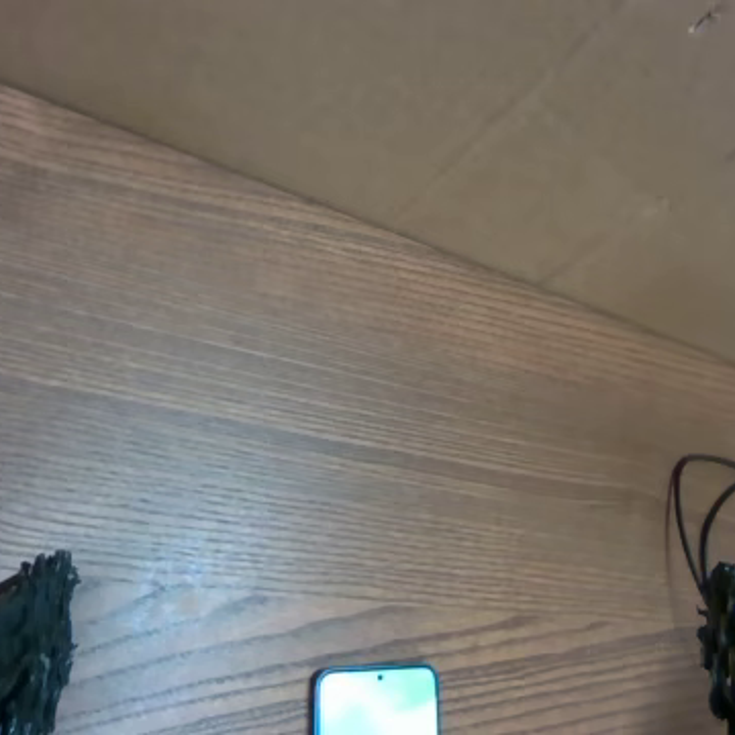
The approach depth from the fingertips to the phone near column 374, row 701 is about 7in.
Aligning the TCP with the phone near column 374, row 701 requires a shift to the left.
